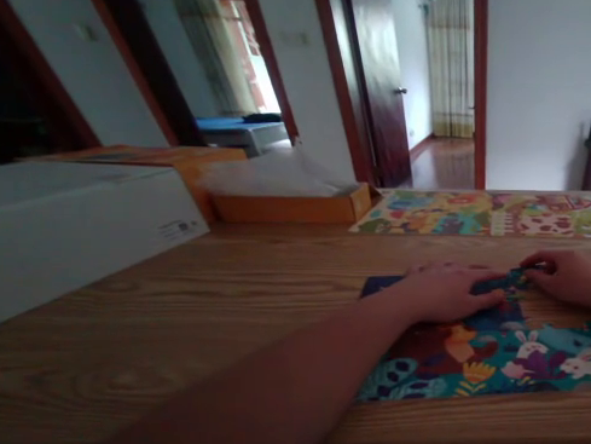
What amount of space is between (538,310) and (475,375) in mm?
132

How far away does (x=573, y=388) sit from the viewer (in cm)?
22.4

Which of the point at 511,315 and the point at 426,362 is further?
the point at 511,315

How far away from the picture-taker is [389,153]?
11.043 feet

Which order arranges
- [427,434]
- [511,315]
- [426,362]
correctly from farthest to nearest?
[511,315] → [426,362] → [427,434]

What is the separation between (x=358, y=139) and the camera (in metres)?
2.881

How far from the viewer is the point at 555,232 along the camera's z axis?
53.5 centimetres

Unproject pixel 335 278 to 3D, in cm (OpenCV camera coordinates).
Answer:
(3.9, 8.9, 50.8)

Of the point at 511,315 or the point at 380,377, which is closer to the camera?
the point at 380,377

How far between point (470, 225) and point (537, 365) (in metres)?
0.405

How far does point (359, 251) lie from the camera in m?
0.578

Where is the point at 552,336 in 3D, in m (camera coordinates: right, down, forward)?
(0.216, 0.135, 0.288)

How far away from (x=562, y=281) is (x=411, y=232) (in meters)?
0.323

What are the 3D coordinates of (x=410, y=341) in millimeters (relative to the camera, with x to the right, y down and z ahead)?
(90, 143, 341)

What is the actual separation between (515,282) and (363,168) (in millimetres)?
2686

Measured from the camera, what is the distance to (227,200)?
750mm

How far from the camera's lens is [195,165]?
775 millimetres

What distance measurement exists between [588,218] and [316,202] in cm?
47.5

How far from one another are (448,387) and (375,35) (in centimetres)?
334.4

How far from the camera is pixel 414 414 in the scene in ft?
0.815

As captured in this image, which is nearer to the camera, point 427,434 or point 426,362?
point 427,434

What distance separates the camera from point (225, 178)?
747 mm

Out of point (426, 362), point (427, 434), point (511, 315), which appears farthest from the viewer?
point (511, 315)
